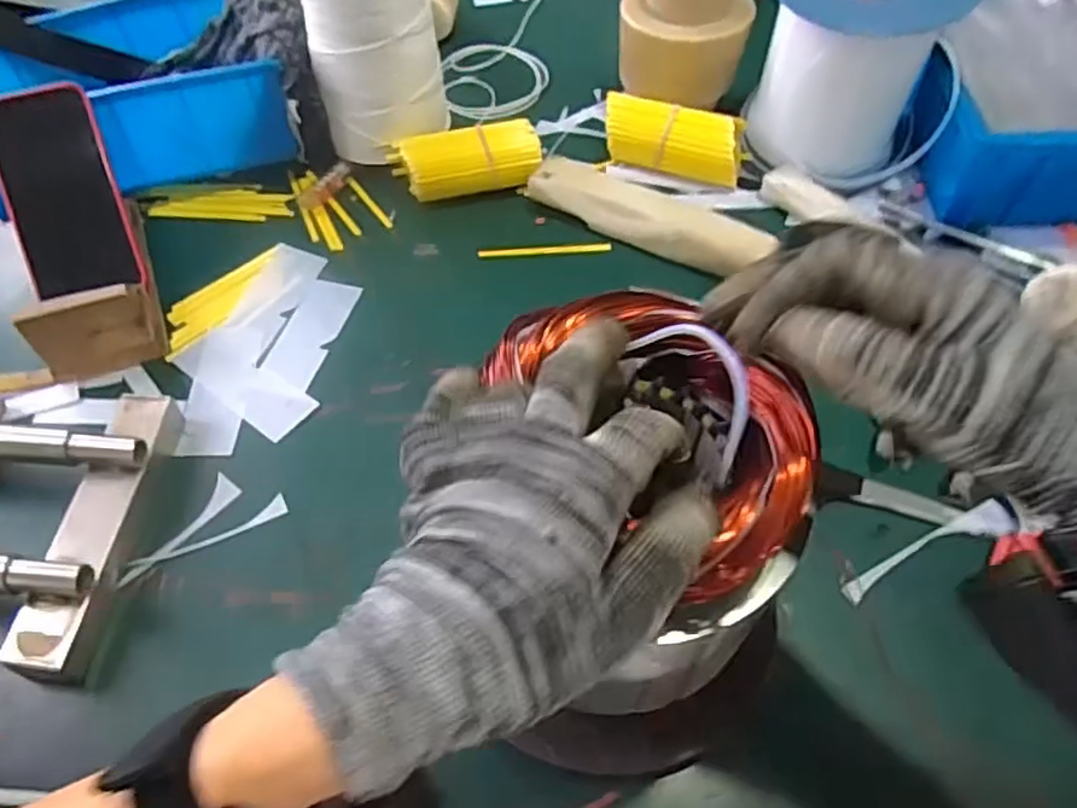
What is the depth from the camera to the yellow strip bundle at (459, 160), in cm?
62.8
